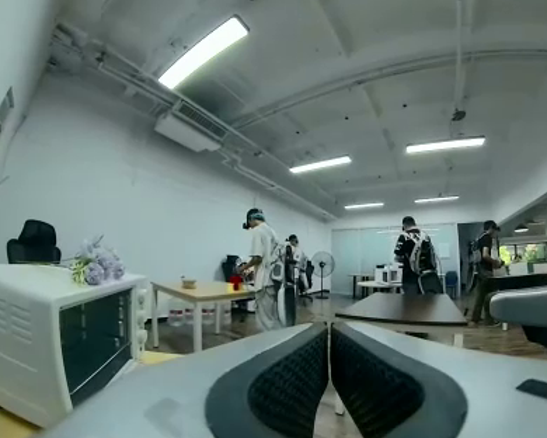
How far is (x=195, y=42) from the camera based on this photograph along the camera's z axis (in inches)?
61.06

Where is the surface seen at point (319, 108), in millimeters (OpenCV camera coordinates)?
(678, -1798, 3169)

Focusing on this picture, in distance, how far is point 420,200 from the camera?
498.5 centimetres

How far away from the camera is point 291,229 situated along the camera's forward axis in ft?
18.84

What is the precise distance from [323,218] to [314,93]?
13.584ft

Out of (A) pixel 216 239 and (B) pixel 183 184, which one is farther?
(A) pixel 216 239

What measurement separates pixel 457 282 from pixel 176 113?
6.81m

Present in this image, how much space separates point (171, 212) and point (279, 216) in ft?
8.85

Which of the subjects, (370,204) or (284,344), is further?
(370,204)

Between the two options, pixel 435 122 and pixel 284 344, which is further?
pixel 435 122

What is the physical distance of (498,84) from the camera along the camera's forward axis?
158.3 centimetres

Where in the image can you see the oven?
(52, 332)

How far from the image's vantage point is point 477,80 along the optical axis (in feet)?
5.60

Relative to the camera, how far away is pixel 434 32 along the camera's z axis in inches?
53.90

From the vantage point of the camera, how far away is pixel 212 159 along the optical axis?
3.95 m

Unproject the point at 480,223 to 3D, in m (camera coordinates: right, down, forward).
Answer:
(5.607, 0.137, 4.119)

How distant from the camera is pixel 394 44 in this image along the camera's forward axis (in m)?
1.68

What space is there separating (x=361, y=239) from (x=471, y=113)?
414.4cm
